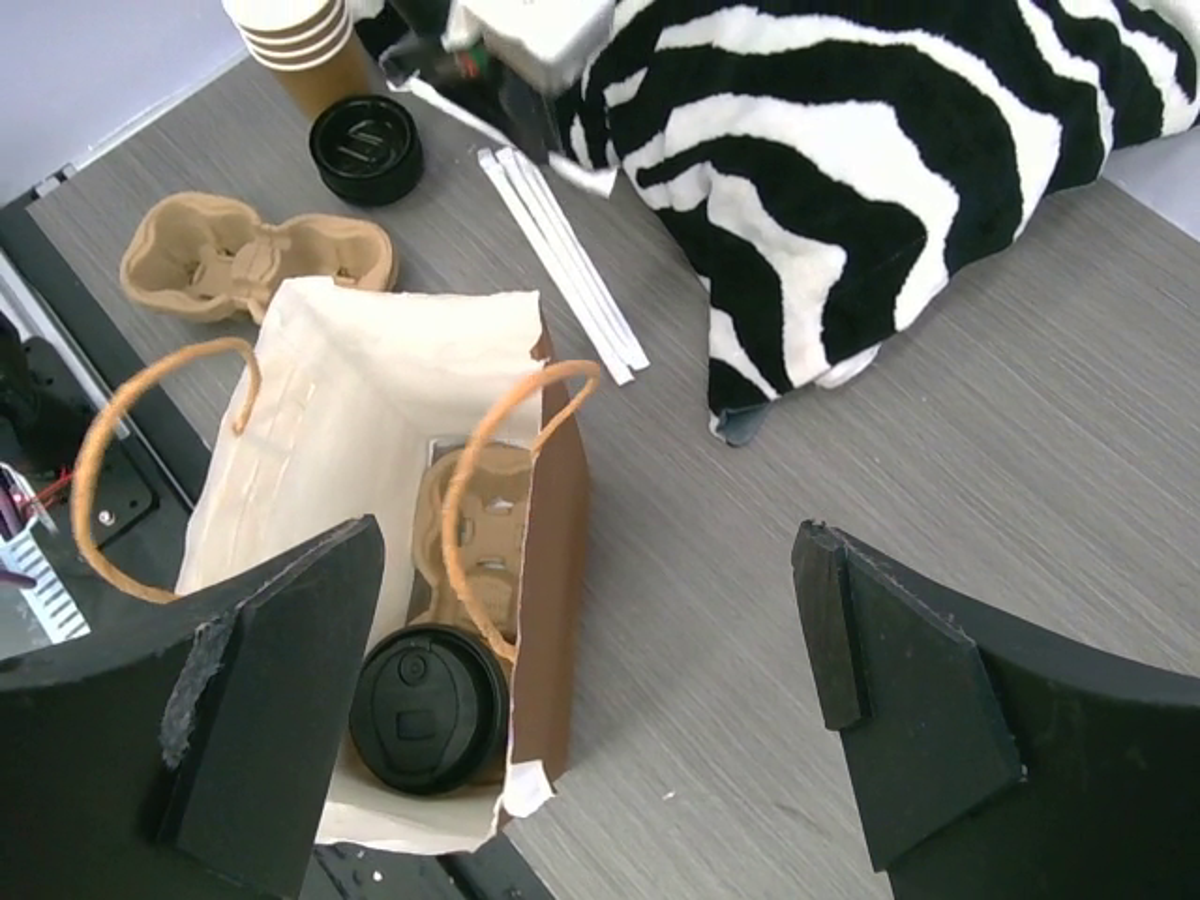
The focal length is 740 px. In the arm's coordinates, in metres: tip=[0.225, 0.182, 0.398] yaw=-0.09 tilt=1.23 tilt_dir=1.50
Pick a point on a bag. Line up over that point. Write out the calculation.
Bag: at (364, 383)
Going straight down, the gripper lands at: (624, 667)
Error right in the picture ≈ -0.129 m
Error up in the picture ≈ 0.127 m
Picture right, in the arm's axes = (cos(yaw), sin(yaw)) = (cos(-0.09), sin(-0.09)) = (0.996, -0.090)
Picture up, in the arm's axes = (-sin(yaw), cos(yaw)) = (0.090, 0.996)
Move = error right × picture right + error up × picture up = -0.129 × (0.996, -0.090) + 0.127 × (0.090, 0.996) = (-0.117, 0.138) m
Goal = tip + move = (0.225, 0.182) + (-0.117, 0.138) = (0.108, 0.320) m
Distance to move = √((-0.117)² + 0.138²) = 0.181 m
Lined up before moving (within 0.02 m)? 0.181 ≥ 0.02, so no
